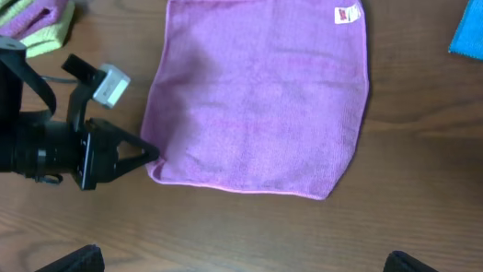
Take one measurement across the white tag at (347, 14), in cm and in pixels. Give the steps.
True size ≈ 3.1 cm
Edge pixels: (335, 16), (360, 12)
Size in the image = √((360 - 335)² + (16 - 12)²) = 25 px
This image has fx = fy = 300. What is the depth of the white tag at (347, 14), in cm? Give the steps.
Distance from the camera = focal length × true size / size in the image = 300 × 3.1 / 25 = 37.2 cm
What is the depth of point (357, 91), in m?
0.346
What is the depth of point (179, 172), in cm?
39.2
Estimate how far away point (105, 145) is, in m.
0.313
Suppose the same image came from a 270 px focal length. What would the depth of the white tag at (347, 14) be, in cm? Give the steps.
Distance from the camera = focal length × true size / size in the image = 270 × 3.1 / 25 = 33.5 cm
